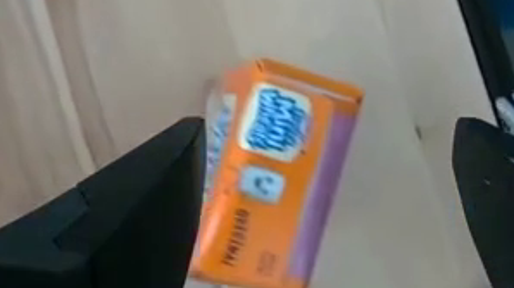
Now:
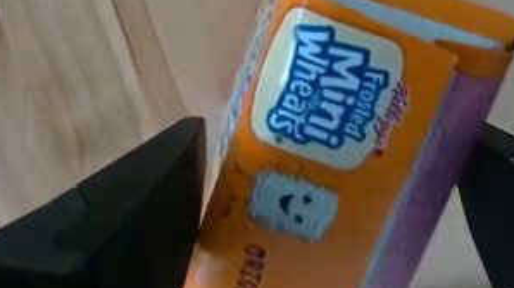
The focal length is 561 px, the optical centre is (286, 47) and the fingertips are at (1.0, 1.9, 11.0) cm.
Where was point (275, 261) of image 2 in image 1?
[253, 218]
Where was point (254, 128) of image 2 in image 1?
[239, 143]
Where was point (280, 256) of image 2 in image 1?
[256, 214]
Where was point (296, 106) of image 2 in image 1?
[261, 129]
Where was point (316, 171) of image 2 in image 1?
[273, 164]
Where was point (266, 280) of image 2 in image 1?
[249, 230]
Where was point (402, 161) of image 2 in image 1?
[314, 156]
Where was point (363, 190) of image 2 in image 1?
[296, 173]
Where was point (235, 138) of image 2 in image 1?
[229, 153]
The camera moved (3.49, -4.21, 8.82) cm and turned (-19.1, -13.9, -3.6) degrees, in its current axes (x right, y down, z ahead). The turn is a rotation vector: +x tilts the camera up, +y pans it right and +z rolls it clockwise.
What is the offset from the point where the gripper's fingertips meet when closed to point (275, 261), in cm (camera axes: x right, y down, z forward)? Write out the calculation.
In image 1: (253, 218)
Lens distortion: small
Without the rotation = (253, 218) rotated by (19.1, 13.9, 3.6) degrees = (385, 28)
Shift in y = 28 - 261 = -233 px
Pixels from centre = 28 - 47 = -19 px
Depth = (focal length × move down - pixels from centre × move ahead) / shift = (561 × (-4.21) - (-19) × 8.82) / (-233) = (-2361.81 - (-167.58)) / (-233) = -2194.23 / (-233) = 9.4 cm
Right of the camera = (x - centre x) × depth / focal length = (275 - 286) × 9.4 / 561 = -0.2 cm
Down from the camera = (y - centre y) × depth / focal length = (261 - 47) × 9.4 / 561 = 3.6 cm
From the fingertips = (right, down, depth) - fingertips = (-0.2, 3.6, 9.4) - (1.0, 1.9, 11.0) = (-1.2, 1.7, -1.6) cm
Would closing now pinch that exact spot? maybe
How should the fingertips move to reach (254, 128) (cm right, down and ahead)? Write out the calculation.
In image 1: (239, 143)
Lens distortion: small
Without the rotation = (239, 143) rotated by (19.1, 13.9, 3.6) degrees = (377, -45)
Shift in y = -45 - 128 = -173 px
Pixels from centre = -45 - 47 = -92 px
Depth = (focal length × move down - pixels from centre × move ahead) / shift = (561 × (-4.21) - (-92) × 8.82) / (-173) = (-2361.81 - (-811.44)) / (-173) = -1550.37 / (-173) = 9.0 cm
Right of the camera = (x - centre x) × depth / focal length = (254 - 286) × 9.0 / 561 = -0.5 cm
Down from the camera = (y - centre y) × depth / focal length = (128 - 47) × 9.0 / 561 = 1.3 cm
From the fingertips = (right, down, depth) - fingertips = (-0.5, 1.3, 9.0) - (1.0, 1.9, 11.0) = (-1.5, -0.6, -2.0) cm
Would closing now pinch that exact spot? maybe
